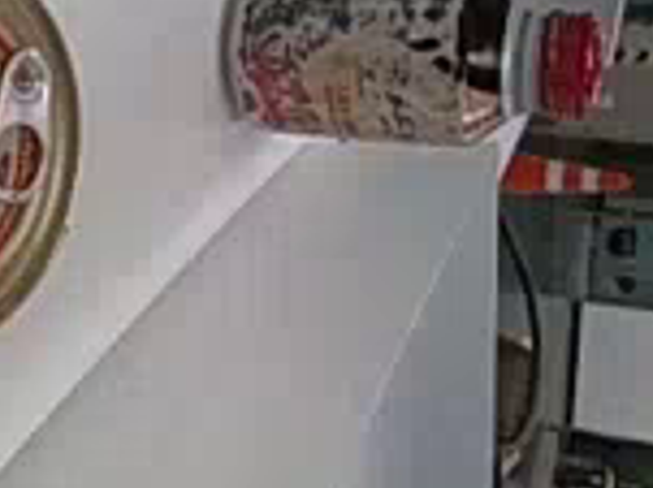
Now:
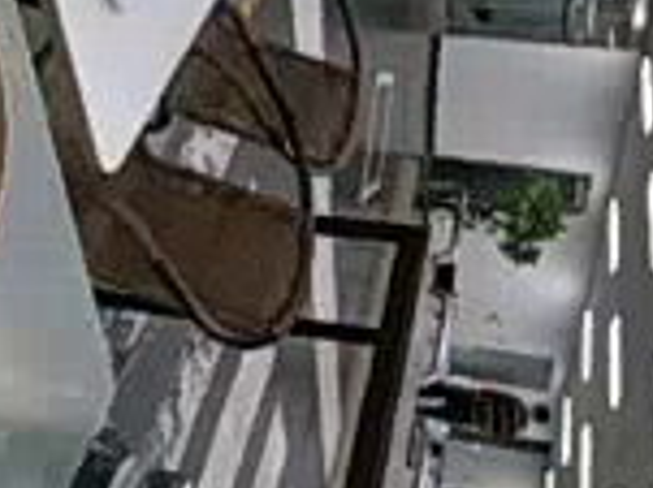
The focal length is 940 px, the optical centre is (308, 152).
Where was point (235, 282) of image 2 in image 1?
out of view
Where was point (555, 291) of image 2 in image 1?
out of view
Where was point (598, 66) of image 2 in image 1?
out of view
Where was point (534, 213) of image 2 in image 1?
out of view
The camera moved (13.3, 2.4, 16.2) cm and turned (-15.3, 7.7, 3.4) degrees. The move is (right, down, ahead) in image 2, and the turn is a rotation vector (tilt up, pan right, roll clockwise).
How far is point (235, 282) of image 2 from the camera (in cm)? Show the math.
Same point in image 1: out of view, so can't triangulate
Depth ≈ 159.3 cm
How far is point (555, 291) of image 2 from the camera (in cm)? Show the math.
Same point in image 1: out of view, so can't triangulate
Depth ≈ 964.6 cm
